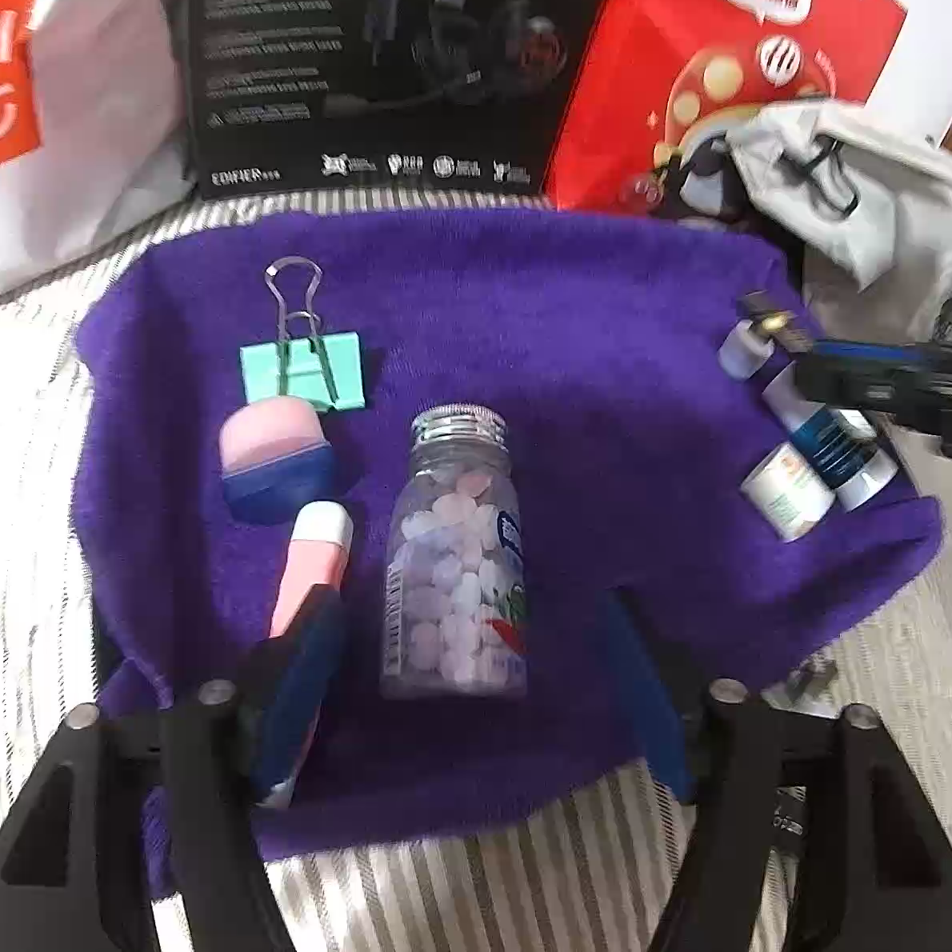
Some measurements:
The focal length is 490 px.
is the small jar at 455,563 thinner than 9 cm across
1: Yes
2: No
Answer: 1
Depth check: which is nearer the camera, the small jar at 455,563 or the green binder clip at 318,369?
1: the small jar
2: the green binder clip
Answer: 1
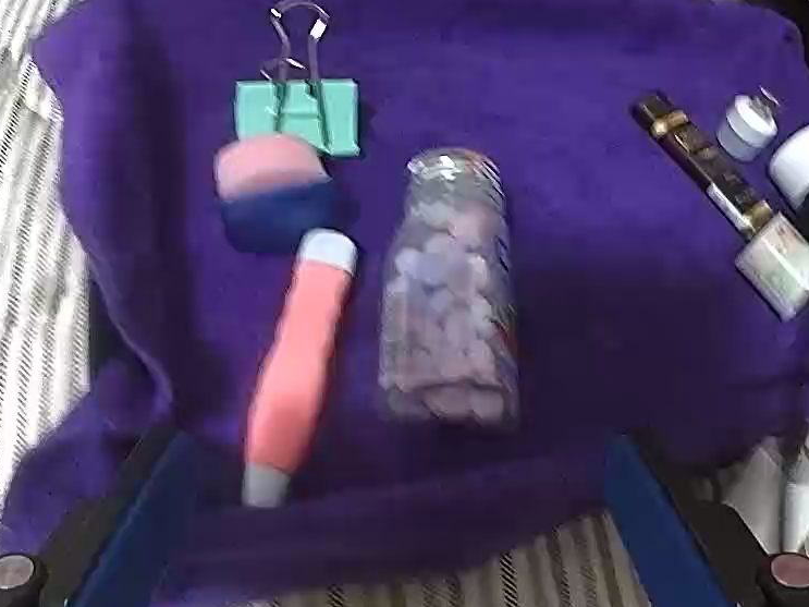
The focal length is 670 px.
Depth check: which is nearer the camera, the purple towel at 639,327 or the small jar at 445,366?
1: the small jar
2: the purple towel
Answer: 1
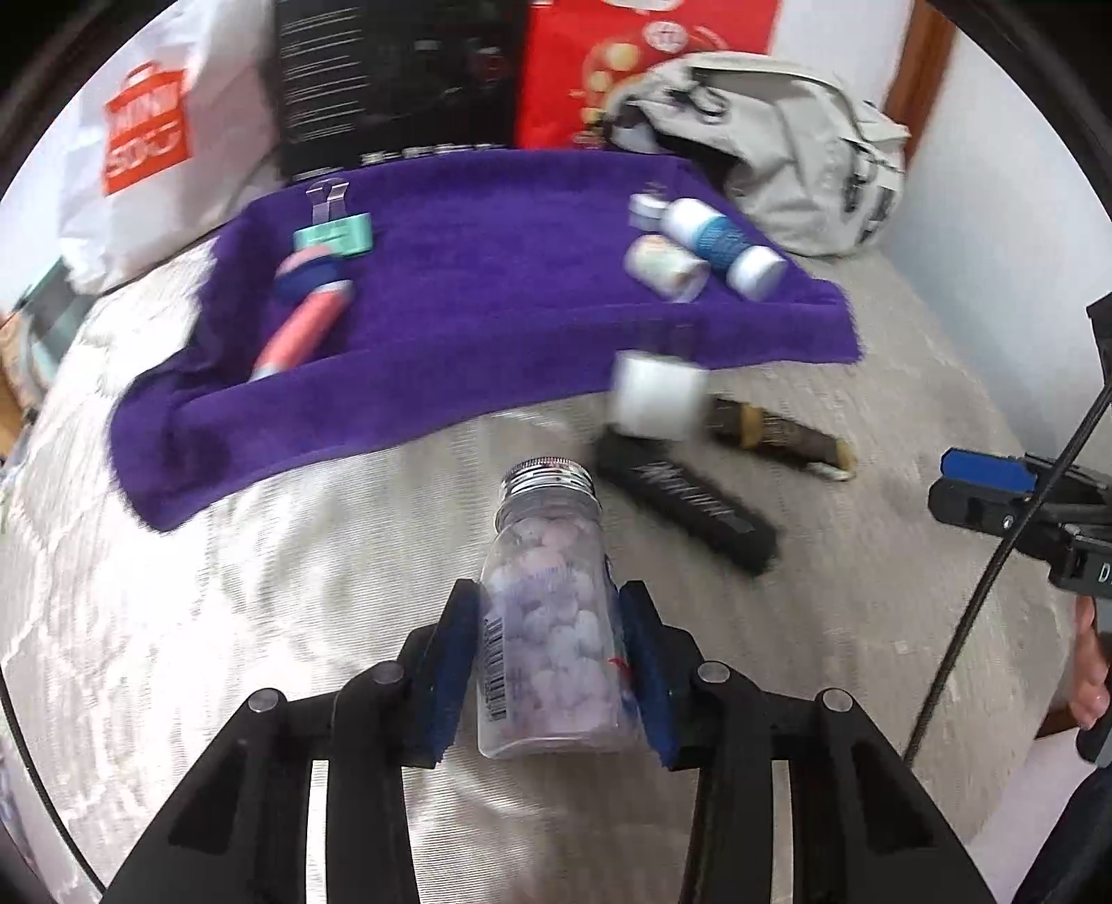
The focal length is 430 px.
Depth check: which is nearer the camera, the purple towel at 495,296 or the white jar at 554,685?
1: the purple towel
2: the white jar
Answer: 2
